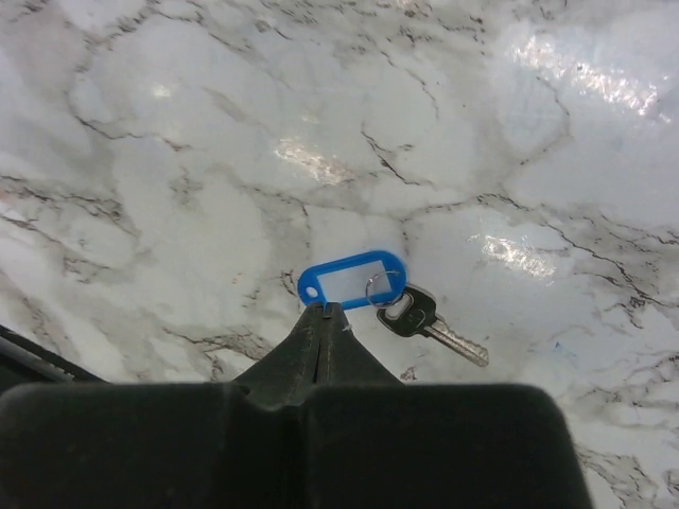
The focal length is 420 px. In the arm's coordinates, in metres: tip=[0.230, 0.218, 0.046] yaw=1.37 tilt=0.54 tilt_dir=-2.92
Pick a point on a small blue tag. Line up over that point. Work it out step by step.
Small blue tag: pixel (321, 283)
Spot straight below the gripper: (345, 274)
Error right in the picture: about -0.011 m
Error up in the picture: about -0.005 m
Picture right, in the arm's axes = (cos(yaw), sin(yaw)) = (cos(1.37), sin(1.37)) = (0.199, 0.980)
Picture up, in the arm's axes = (-sin(yaw), cos(yaw)) = (-0.980, 0.199)
Move = error right * picture right + error up * picture up = -0.011 * (0.199, 0.980) + (-0.005) * (-0.980, 0.199) = (0.003, -0.012) m
Goal = tip + move = (0.230, 0.218) + (0.003, -0.012) = (0.233, 0.206) m
Distance to move = sqrt(0.003^2 + (-0.012)^2) = 0.012 m
Already lined up (within 0.02 m)? 0.012 < 0.02, so yes
